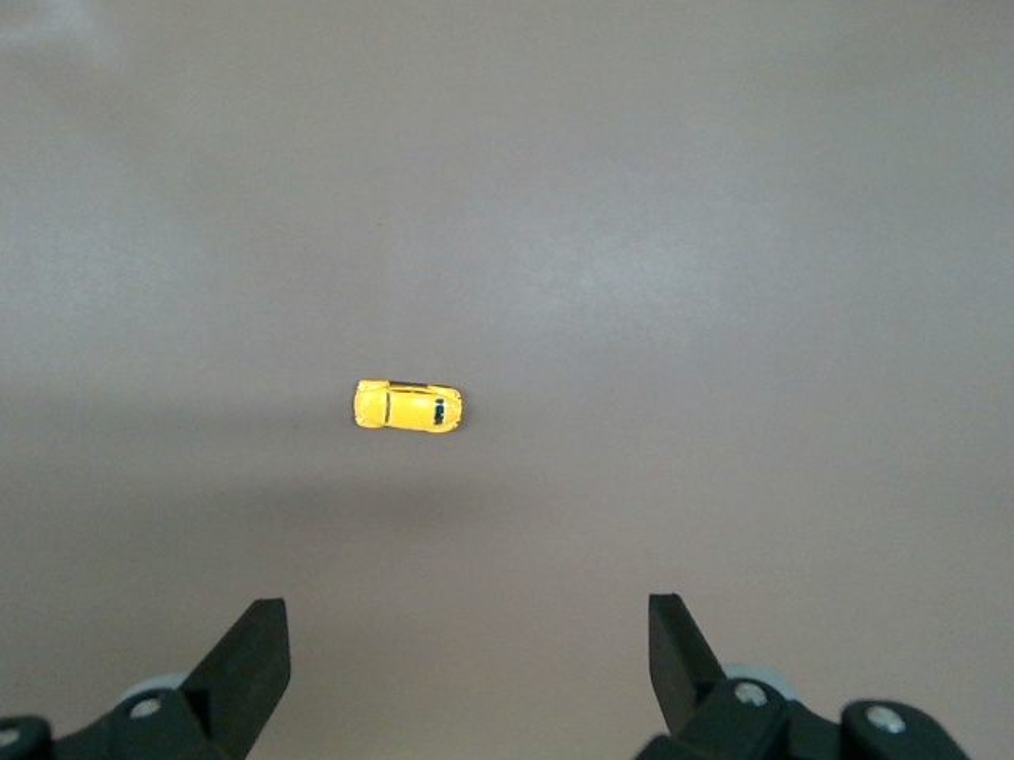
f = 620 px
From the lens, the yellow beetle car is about 588 millimetres away.
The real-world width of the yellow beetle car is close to 45 millimetres.
